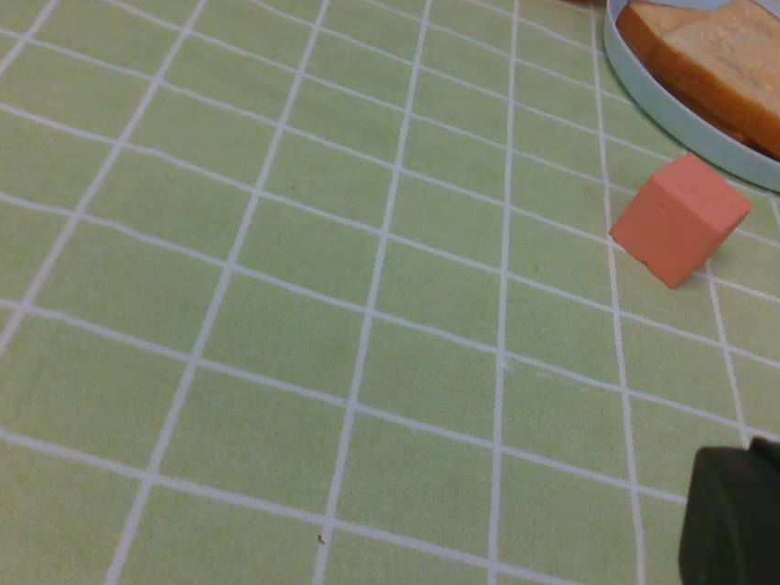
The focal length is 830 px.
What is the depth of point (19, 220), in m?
0.265
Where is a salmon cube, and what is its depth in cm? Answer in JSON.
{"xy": [681, 217], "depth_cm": 33.5}
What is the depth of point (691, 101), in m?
0.435
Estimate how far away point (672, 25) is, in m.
0.449
